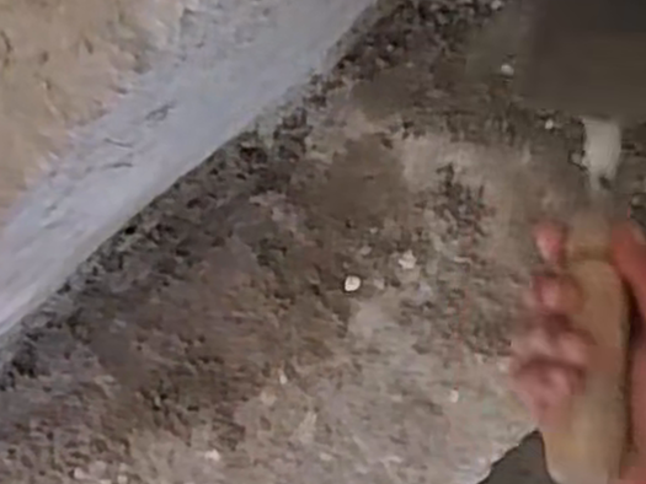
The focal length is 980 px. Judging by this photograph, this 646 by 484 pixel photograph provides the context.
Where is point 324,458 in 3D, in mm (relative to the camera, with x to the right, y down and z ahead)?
(1, 136, 615)

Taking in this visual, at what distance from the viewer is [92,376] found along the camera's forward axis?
63.7 centimetres

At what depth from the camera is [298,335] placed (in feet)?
1.999

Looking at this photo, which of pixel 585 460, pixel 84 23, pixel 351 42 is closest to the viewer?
pixel 84 23

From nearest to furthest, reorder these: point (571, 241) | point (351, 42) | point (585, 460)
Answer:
point (585, 460) → point (571, 241) → point (351, 42)

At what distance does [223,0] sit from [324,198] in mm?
250

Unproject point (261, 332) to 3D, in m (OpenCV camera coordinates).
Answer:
(-0.038, 0.057, 0.616)

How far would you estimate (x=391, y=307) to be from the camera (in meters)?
0.598

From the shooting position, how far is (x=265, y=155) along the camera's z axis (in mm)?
600

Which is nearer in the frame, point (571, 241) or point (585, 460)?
point (585, 460)

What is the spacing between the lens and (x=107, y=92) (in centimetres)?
35.6

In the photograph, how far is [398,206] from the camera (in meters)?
0.592

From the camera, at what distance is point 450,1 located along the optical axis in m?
0.572

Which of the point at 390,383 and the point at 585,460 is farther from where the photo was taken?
the point at 390,383

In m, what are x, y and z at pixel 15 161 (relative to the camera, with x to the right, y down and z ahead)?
(-0.109, -0.029, 0.360)

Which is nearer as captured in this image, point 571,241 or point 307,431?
point 571,241

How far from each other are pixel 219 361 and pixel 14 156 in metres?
0.285

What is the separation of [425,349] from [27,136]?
0.310 m

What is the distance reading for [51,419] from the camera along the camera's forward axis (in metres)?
0.644

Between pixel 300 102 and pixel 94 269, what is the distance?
16.9 centimetres

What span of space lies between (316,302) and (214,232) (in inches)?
3.05

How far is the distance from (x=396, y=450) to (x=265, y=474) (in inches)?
3.37

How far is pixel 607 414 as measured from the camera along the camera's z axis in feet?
1.355
